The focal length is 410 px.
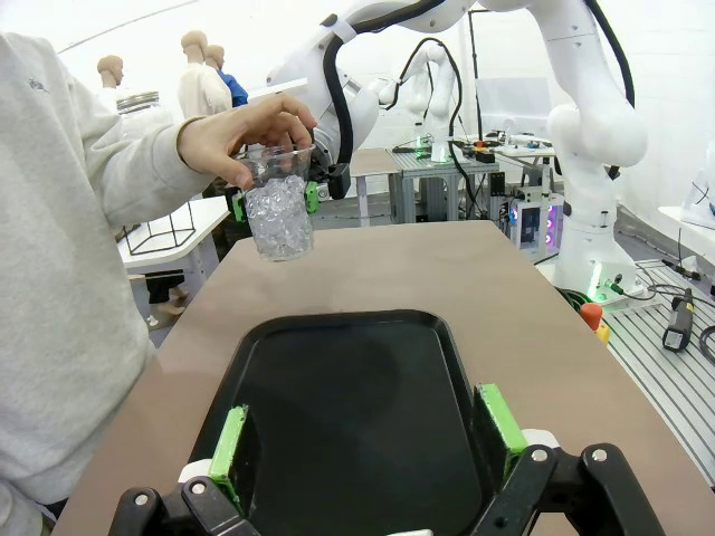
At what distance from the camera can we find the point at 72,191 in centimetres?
40.1

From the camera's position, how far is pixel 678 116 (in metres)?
2.001

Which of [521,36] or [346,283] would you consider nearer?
[346,283]

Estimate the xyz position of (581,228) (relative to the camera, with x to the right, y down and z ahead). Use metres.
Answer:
(0.436, -0.092, 0.706)

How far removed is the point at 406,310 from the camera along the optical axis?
539mm

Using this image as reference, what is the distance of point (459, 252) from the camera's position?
2.402 ft

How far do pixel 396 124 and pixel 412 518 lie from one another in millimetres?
3624

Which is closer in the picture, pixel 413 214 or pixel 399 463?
pixel 399 463

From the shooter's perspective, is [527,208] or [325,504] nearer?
[325,504]

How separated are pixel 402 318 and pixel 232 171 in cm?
29.1

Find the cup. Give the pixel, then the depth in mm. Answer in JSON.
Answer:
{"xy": [278, 214], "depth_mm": 369}

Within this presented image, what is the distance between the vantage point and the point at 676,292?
2.307 feet

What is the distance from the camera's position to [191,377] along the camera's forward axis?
0.461 meters

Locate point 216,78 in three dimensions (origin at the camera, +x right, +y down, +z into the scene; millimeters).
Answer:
(-787, -1090, 1973)

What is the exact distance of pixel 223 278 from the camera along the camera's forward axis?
2.386ft

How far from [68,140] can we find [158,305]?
2.278 m

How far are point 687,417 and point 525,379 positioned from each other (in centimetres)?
31.0

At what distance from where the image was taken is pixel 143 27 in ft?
11.041
